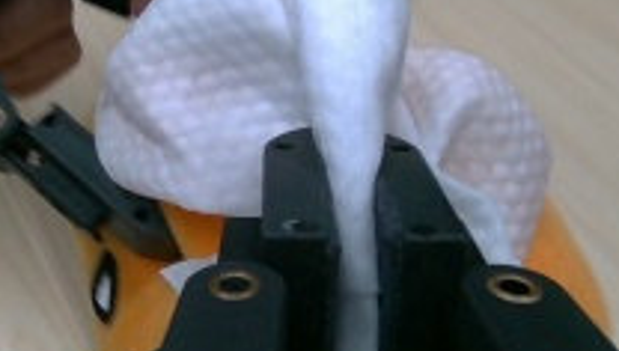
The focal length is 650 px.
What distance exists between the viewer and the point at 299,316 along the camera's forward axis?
7.5 centimetres

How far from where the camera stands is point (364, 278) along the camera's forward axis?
87 millimetres

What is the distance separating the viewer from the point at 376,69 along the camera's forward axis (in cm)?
9.2

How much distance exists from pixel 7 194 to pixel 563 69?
282mm

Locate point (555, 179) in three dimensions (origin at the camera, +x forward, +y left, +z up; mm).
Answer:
(298, -109, -2)

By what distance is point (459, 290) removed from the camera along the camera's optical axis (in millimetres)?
71

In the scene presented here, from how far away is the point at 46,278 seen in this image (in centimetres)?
23.9

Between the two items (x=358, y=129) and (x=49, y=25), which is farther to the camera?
(x=49, y=25)

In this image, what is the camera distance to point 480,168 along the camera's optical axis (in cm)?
12.9

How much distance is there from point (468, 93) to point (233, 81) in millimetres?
47

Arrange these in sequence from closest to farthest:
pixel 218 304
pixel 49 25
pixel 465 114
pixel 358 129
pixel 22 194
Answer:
pixel 218 304 → pixel 358 129 → pixel 465 114 → pixel 49 25 → pixel 22 194

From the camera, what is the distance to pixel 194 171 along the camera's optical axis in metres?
0.10

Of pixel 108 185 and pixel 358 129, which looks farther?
pixel 108 185

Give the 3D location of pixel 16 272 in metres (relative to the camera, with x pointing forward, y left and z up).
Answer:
(0.240, 0.111, -0.036)

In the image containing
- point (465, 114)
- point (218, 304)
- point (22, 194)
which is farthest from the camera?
point (22, 194)

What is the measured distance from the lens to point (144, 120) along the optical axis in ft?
0.36

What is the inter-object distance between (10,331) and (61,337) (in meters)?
0.02

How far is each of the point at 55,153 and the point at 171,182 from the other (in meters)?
0.04

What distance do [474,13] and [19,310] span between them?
286 mm

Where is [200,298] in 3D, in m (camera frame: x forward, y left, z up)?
(0.066, 0.011, -0.012)

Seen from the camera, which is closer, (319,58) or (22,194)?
(319,58)

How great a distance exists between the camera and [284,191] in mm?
83

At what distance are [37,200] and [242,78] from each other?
18.9 centimetres
